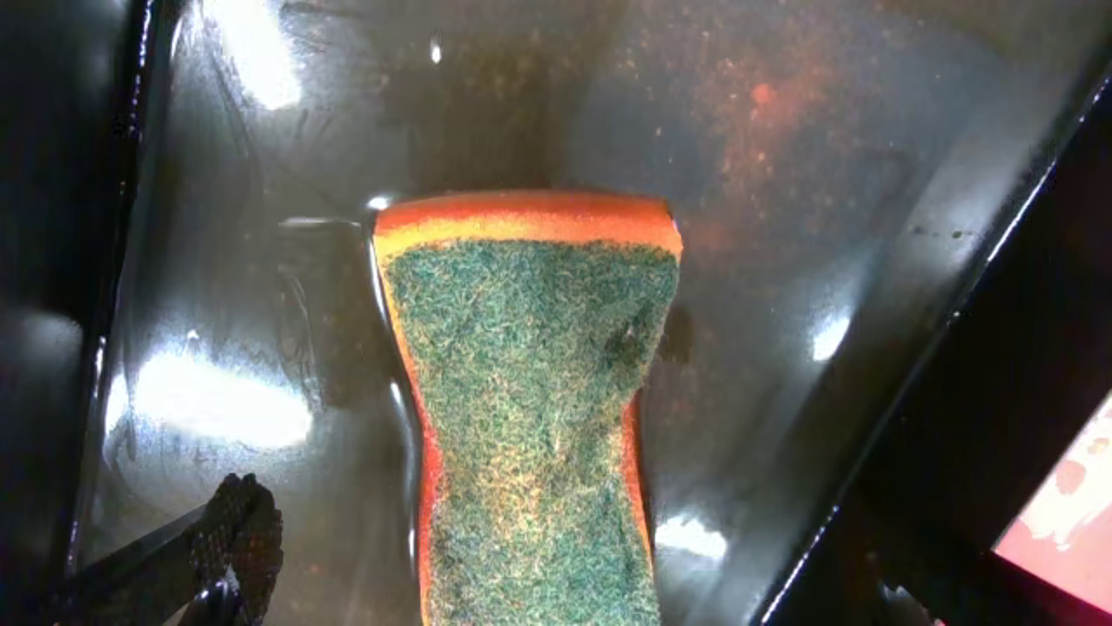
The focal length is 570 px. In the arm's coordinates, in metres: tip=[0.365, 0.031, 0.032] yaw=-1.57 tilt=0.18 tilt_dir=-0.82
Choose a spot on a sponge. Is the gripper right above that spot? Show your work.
Sponge: pixel (530, 277)
Spot straight below the gripper: (544, 467)
Gap right in the picture ~ -0.003 m
Gap up in the picture ~ 0.037 m
Picture right, in the arm's axes = (cos(yaw), sin(yaw)) = (cos(-1.57), sin(-1.57)) = (0.001, -1.000)
Picture up, in the arm's axes = (-sin(yaw), cos(yaw)) = (1.000, 0.001)
Move = gap right * picture right + gap up * picture up = -0.003 * (0.001, -1.000) + 0.037 * (1.000, 0.001) = (0.037, 0.003) m
Target = tip + move = (0.365, 0.031) + (0.037, 0.003) = (0.402, 0.034) m
Distance to move = sqrt(0.037**2 + 0.003**2) = 0.037 m
Lined up (within 0.02 m)? 0.037 >= 0.02, so no
